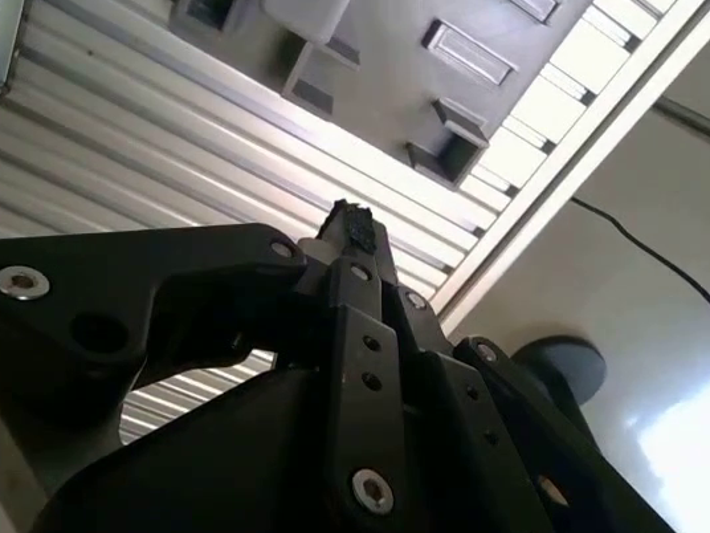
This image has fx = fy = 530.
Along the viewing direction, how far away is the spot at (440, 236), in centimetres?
around 40.7 cm
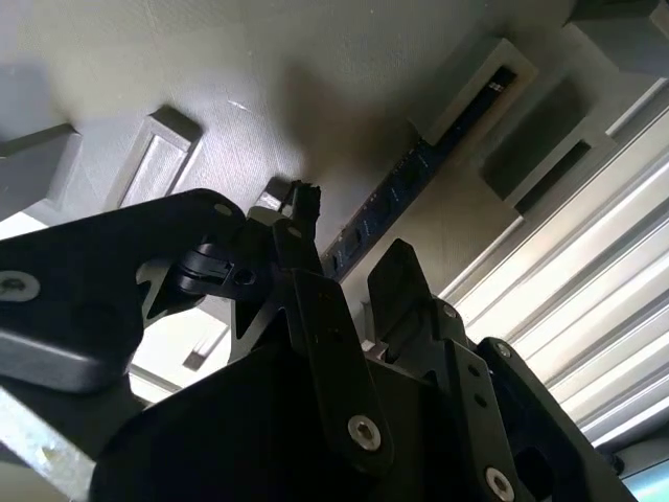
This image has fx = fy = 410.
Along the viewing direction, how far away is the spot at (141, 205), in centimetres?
around 9.2 cm
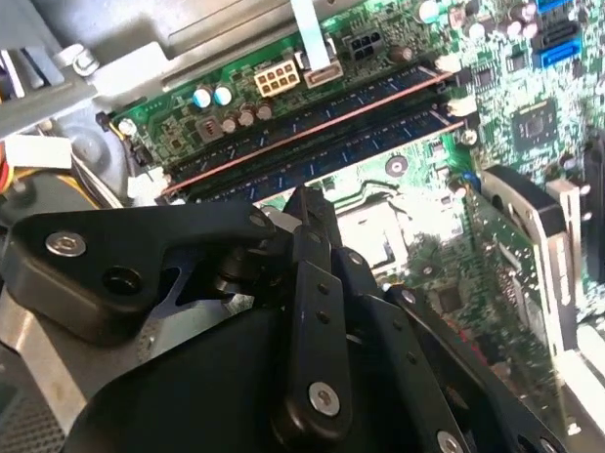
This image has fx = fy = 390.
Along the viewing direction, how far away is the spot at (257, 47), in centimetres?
around 18.0 cm
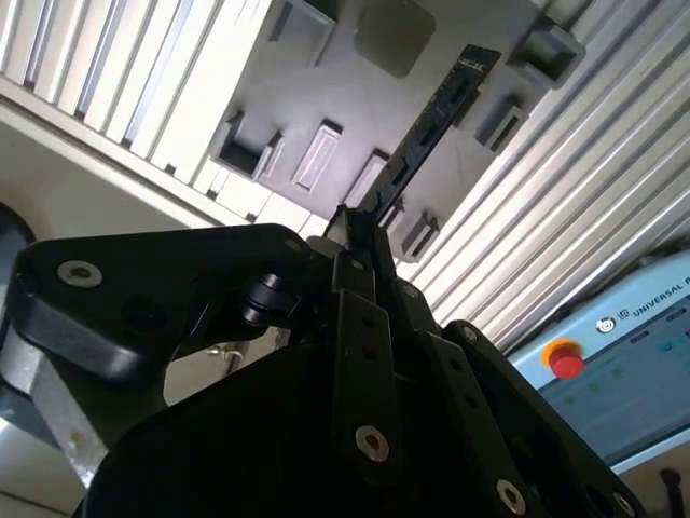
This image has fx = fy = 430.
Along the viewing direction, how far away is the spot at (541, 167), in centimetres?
around 35.7 cm
